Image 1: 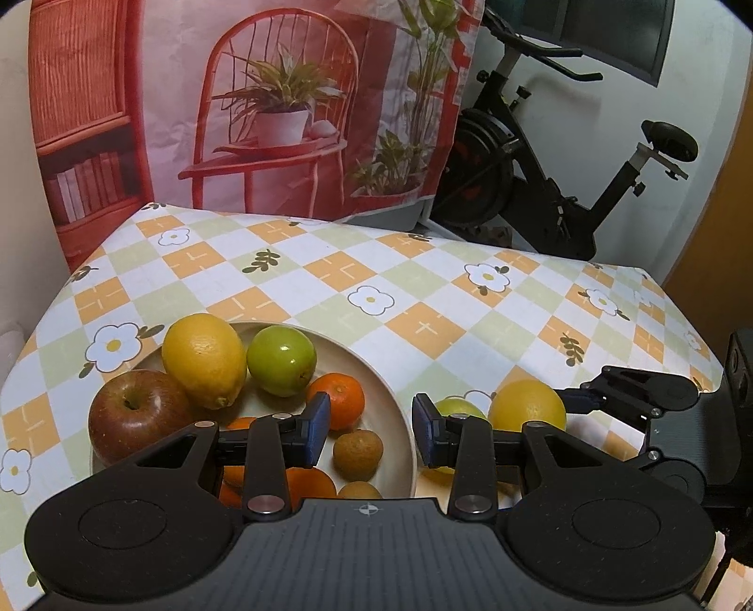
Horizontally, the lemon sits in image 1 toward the left.
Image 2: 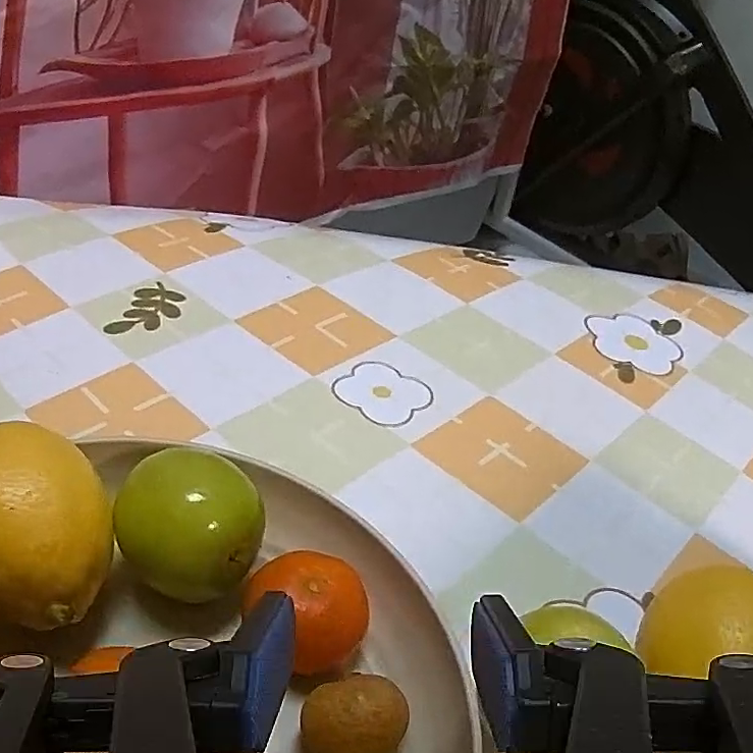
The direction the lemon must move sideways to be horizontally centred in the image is right.
